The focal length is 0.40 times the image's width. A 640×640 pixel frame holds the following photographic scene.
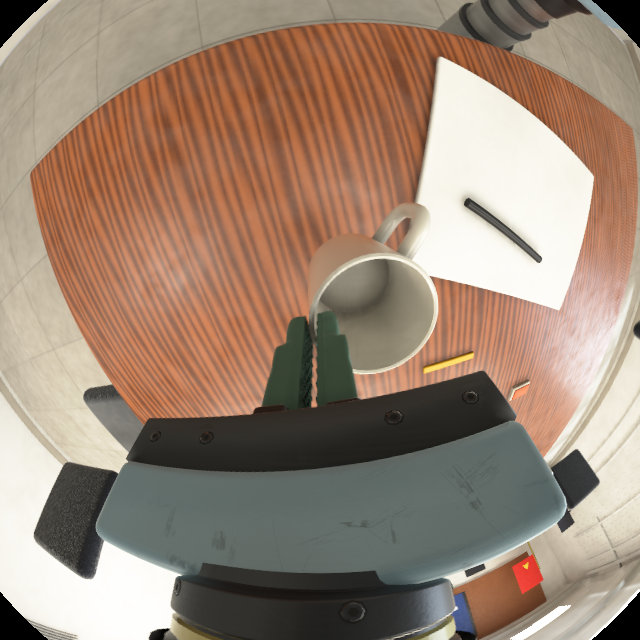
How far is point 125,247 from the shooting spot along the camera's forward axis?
0.302 meters

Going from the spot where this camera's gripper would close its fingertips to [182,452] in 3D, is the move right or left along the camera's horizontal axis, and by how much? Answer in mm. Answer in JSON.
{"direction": "left", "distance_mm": 35}

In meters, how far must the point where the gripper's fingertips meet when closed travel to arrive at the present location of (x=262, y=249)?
0.221

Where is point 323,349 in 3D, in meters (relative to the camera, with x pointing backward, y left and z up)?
(-0.113, -0.002, -0.013)

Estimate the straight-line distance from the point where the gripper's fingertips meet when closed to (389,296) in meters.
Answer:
0.092

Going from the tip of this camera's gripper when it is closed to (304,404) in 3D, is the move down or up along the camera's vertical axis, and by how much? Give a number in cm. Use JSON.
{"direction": "down", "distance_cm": 2.7}

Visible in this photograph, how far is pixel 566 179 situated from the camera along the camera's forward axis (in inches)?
10.92

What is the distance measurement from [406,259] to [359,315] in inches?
4.08

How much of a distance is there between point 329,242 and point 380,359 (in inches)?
3.81

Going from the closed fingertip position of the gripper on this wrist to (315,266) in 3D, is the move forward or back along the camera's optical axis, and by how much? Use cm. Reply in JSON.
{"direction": "forward", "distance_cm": 2.1}

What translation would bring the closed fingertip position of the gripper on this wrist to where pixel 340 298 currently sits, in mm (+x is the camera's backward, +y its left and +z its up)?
(-74, -21, 24)

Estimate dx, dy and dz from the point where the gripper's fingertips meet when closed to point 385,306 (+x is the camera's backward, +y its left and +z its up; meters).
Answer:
(-0.061, -0.060, 0.017)

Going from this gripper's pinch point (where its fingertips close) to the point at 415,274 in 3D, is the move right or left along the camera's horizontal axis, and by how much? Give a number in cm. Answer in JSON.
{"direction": "right", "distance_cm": 6.4}

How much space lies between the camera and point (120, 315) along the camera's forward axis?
0.352m

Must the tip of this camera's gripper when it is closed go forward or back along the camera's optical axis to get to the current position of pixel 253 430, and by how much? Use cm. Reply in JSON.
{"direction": "back", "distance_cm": 9.2}

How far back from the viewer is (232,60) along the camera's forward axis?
0.196m

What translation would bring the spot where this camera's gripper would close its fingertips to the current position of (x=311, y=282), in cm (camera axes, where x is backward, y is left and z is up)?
(-1.0, 0.3, 2.9)

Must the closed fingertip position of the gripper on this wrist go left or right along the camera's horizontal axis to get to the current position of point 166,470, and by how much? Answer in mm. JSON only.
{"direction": "left", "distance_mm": 38}

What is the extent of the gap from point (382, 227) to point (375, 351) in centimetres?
9.4

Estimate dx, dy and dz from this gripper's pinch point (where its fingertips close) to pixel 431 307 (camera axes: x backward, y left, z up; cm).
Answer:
(0.5, -7.3, 1.3)
